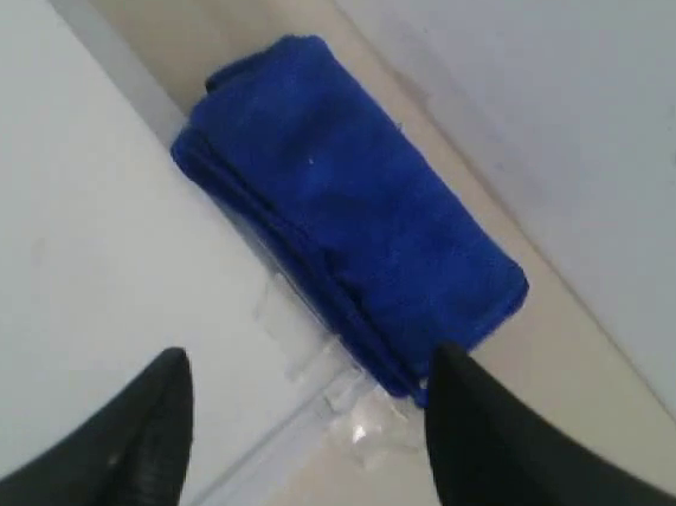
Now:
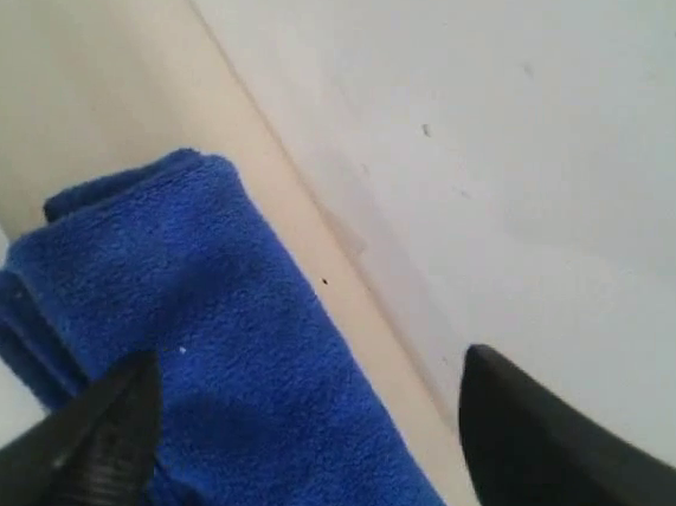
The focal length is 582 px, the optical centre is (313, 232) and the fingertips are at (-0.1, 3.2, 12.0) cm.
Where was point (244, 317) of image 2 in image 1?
[347, 140]
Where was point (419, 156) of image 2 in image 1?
[464, 9]
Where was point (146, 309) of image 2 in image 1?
[282, 139]
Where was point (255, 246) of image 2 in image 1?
[348, 94]
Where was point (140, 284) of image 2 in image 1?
[276, 125]
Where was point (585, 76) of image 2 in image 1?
out of view
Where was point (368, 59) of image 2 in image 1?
out of view
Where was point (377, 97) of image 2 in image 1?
out of view
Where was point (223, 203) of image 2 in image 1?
[322, 68]
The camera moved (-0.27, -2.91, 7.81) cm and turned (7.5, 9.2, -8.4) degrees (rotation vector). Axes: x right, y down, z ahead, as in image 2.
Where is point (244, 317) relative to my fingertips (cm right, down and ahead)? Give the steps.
Same point in image 1: (347, 140)
Lens distortion: small
Corrected for the turn = (347, 140) rotated by (-7.5, -9.2, 8.4) degrees = (261, 216)
Shift in y = 216 − 317 = -101 px
Pixels from centre = 216 − 232 = -16 px
Depth = (focal length × move down − pixels from centre × move ahead) ÷ shift = (582 × (-2.91) − (-16) × 7.81) ÷ (-101) = (-1693.62 − (-124.96)) ÷ (-101) = -1568.66 ÷ (-101) = 15.5 cm
Right of the camera = (x − centre x) × depth ÷ focal length = (244 − 313) × 15.5 ÷ 582 = -1.8 cm
Down from the camera = (y − centre y) × depth ÷ focal length = (317 − 232) × 15.5 ÷ 582 = 2.3 cm
From the fingertips = (right, down, depth) − fingertips = (-1.8, 2.3, 15.5) − (-0.1, 3.2, 12.0) = (-1.7, -0.9, 3.5) cm
If I closed now, would that point be between the fingertips? no
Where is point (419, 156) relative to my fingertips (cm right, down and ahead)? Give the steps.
Same point in image 1: (464, 9)
Lens distortion: small
Corrected for the turn = (464, 9) rotated by (-7.5, -9.2, 8.4) degrees = (387, 114)
Shift in y = 114 − 156 = -42 px
Pixels from centre = 114 − 232 = -118 px
Depth = (focal length × move down − pixels from centre × move ahead) ÷ shift = (582 × (-2.91) − (-118) × 7.81) ÷ (-42) = (-1693.62 − (-921.58)) ÷ (-42) = -772.04 ÷ (-42) = 18.4 cm
Right of the camera = (x − centre x) × depth ÷ focal length = (419 − 313) × 18.4 ÷ 582 = 3.4 cm
Down from the camera = (y − centre y) × depth ÷ focal length = (156 − 232) × 18.4 ÷ 582 = -2.4 cm
From the fingertips = (right, down, depth) − fingertips = (3.4, -2.4, 18.4) − (-0.1, 3.2, 12.0) = (3.5, -5.6, 6.4) cm
If I closed now, would that point be between the fingertips? no
